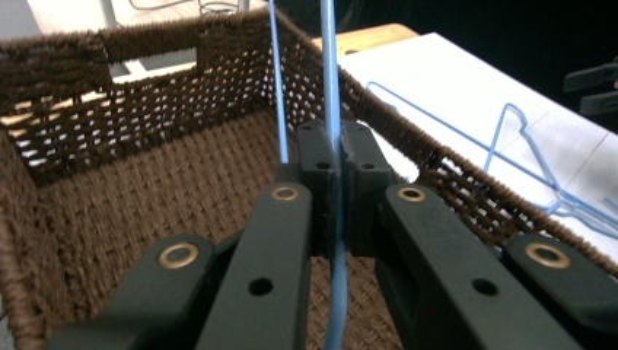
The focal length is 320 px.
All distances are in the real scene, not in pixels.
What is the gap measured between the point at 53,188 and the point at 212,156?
138mm

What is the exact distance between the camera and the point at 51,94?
24.7cm

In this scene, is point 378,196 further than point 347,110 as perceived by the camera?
No

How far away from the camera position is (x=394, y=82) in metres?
0.535

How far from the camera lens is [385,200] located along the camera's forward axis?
0.080 metres

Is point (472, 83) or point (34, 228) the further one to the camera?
point (472, 83)

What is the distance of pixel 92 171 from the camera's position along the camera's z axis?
29.1 cm

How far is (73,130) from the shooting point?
0.276 m

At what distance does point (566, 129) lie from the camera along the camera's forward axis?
554 millimetres

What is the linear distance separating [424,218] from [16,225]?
20.1 centimetres

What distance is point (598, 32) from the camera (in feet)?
2.978

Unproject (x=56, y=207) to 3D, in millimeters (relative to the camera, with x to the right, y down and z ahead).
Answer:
(-210, 27, 260)

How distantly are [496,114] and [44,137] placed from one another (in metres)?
0.612

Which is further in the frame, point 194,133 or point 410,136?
point 194,133

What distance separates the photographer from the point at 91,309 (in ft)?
0.712

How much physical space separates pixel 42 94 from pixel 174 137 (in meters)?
0.117

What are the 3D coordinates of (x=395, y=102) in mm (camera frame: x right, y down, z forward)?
(135, -113, 494)

